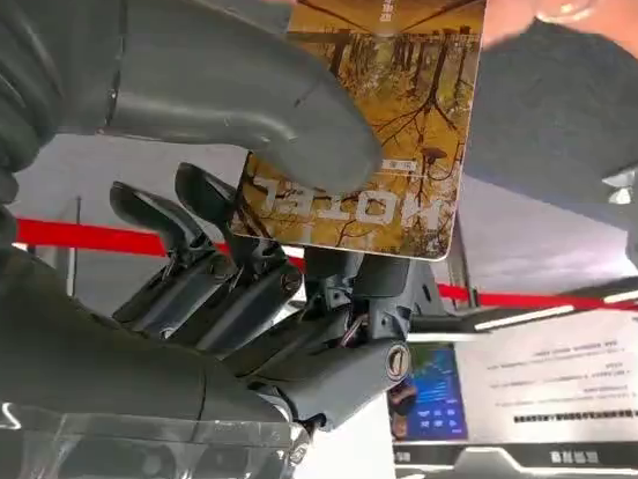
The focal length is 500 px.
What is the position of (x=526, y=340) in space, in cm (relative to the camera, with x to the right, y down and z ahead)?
(312.8, 152.6, 726.0)

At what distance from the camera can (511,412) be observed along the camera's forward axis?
24.009 ft

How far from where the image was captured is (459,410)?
787.6cm

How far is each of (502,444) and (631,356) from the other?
7.764ft

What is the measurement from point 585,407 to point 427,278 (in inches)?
260.06

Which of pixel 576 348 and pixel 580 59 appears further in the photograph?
pixel 576 348

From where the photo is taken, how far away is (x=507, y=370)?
7437 millimetres

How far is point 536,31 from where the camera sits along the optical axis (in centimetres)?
164.5

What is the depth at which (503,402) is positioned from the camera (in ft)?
24.364

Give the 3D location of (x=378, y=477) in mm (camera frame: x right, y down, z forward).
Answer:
(421, 1663, 3454)

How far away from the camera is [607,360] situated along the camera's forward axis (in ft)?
20.963

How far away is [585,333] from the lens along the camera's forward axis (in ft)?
21.781

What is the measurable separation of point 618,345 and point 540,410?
148.5 cm

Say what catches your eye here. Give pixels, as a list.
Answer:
- card (370, 110)

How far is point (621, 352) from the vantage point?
20.613 feet

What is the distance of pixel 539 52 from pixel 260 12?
100.1cm
